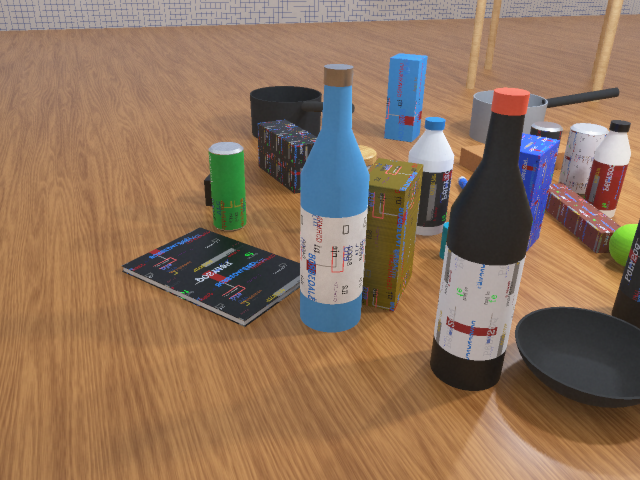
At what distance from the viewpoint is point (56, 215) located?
0.963 m

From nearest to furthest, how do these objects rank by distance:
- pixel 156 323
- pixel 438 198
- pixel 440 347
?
pixel 440 347, pixel 156 323, pixel 438 198

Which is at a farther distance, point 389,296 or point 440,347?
point 389,296

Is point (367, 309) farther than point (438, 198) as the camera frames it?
No

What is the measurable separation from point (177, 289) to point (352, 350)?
0.810 feet

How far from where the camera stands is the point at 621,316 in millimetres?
711

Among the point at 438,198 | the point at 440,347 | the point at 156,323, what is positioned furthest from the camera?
the point at 438,198

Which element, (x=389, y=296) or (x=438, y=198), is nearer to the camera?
(x=389, y=296)

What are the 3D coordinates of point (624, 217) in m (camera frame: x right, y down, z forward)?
(0.528, -0.039, 1.003)

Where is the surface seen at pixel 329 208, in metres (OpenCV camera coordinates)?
(0.010, -0.034, 0.615)

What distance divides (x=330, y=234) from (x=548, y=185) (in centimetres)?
42.1

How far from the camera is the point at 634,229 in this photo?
0.818 m

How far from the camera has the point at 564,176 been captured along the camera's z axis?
1093 mm

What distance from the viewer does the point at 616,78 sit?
2.101 meters

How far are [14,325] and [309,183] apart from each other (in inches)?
15.51

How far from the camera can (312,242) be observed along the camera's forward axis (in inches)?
25.27

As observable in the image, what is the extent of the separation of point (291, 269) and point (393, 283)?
158 millimetres

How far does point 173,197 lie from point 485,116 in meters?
0.744

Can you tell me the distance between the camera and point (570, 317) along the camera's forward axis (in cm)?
67.0

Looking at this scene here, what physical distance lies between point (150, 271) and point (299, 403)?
1.046 feet

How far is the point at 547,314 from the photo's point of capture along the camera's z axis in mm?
667

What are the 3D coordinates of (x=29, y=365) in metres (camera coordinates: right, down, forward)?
(-0.313, 0.135, 0.623)

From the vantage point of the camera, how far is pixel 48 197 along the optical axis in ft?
3.375
